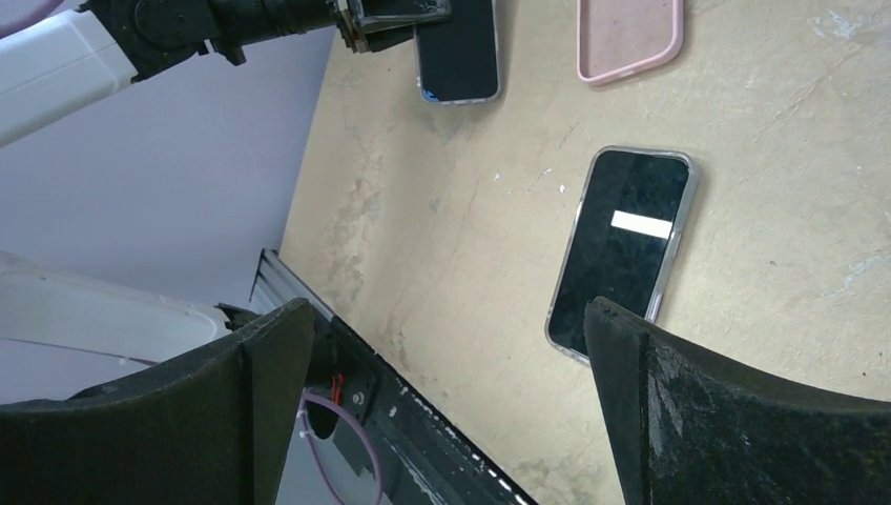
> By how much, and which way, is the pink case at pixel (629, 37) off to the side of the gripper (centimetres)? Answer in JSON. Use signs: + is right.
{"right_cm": 12.8}
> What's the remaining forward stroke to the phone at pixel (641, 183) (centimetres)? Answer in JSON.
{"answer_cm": 14.6}
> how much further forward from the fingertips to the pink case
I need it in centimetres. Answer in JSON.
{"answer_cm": 24.7}
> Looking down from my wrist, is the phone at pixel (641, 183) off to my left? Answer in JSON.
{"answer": false}
